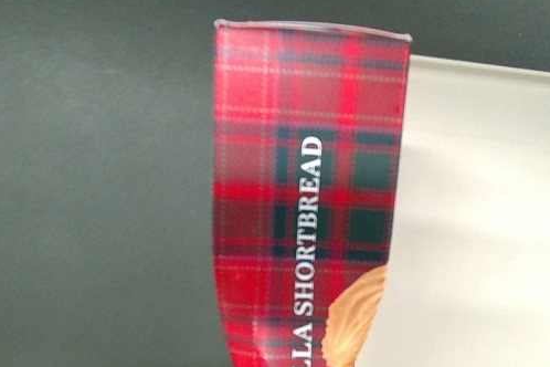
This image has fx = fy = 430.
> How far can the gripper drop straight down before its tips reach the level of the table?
~148 mm
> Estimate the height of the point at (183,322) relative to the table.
~0 mm
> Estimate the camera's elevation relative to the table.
~302 mm
